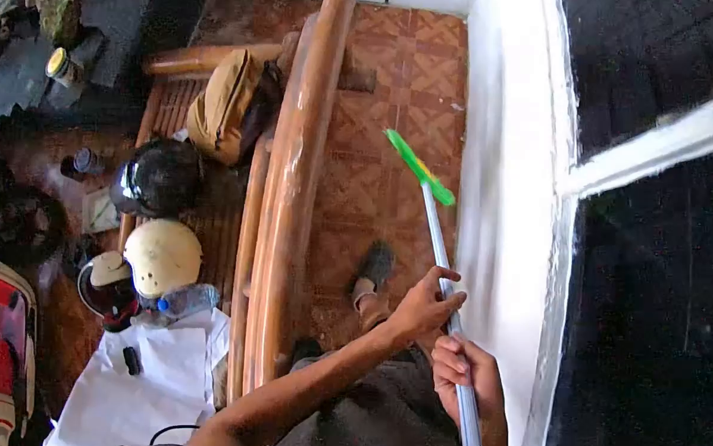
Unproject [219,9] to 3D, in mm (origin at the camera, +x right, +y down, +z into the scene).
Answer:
(-680, -1018, 1457)

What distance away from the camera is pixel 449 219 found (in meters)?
1.482

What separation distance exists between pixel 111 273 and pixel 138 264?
93 millimetres

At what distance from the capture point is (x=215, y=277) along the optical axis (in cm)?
115.5

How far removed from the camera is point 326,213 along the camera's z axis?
138.4 cm

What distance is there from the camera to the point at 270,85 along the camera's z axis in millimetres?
1035

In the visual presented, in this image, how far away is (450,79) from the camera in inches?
61.02

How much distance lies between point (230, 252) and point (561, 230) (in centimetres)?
97.3

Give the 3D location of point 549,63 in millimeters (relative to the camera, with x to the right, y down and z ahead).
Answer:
(485, -420, 782)

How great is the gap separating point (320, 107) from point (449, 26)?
1.121 m

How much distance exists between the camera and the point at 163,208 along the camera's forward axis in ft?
3.440

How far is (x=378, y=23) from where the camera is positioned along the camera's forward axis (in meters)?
1.525

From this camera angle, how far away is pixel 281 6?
1.498 metres

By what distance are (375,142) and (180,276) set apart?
89.6 centimetres

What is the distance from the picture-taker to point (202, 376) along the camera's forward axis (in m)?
1.082

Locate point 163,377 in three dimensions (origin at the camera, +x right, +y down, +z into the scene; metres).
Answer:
(-0.695, 0.529, 1.081)
